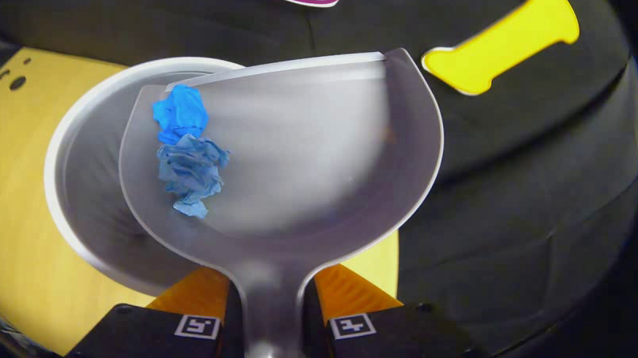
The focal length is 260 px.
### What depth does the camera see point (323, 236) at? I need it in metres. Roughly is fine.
Roughly 0.14 m.

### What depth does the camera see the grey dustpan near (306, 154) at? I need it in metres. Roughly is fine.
Roughly 0.15 m.

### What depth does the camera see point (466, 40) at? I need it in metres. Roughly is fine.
Roughly 0.25 m.

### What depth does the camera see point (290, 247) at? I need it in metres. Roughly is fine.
Roughly 0.13 m.

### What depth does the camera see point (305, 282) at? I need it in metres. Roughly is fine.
Roughly 0.11 m.

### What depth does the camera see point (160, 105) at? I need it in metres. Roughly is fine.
Roughly 0.14 m.

